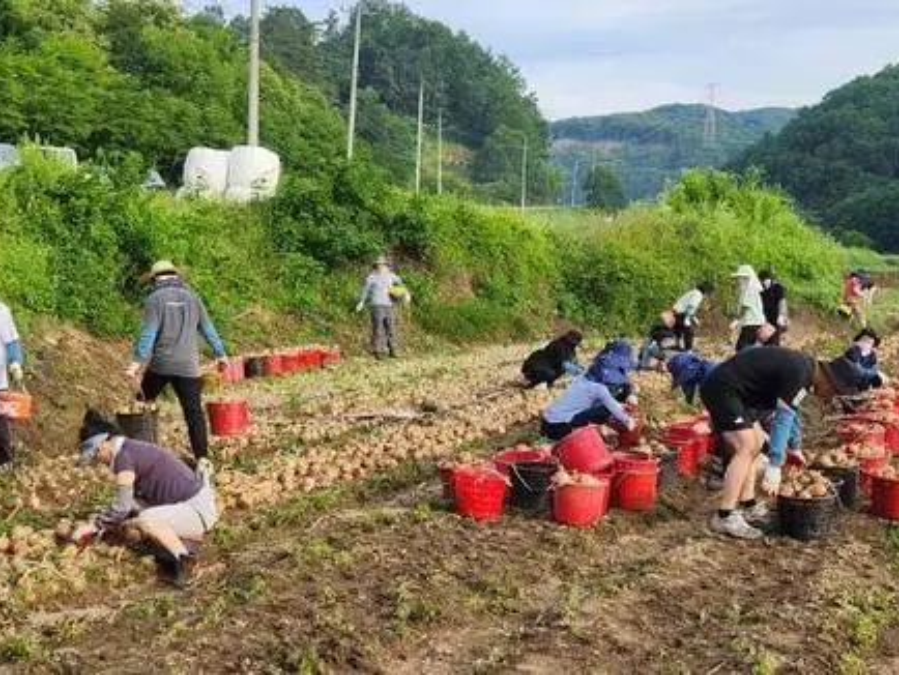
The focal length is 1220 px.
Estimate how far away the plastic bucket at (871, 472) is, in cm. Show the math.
Edge pixels: (888, 452), (863, 494)
Actual size ≈ 40.2 cm
Apparent size = √((888 - 863)² + (494 - 452)²) = 49 px
Depth = focal length × actual size / apparent size = 1220 × 40.2 / 49 = 1000.9 cm
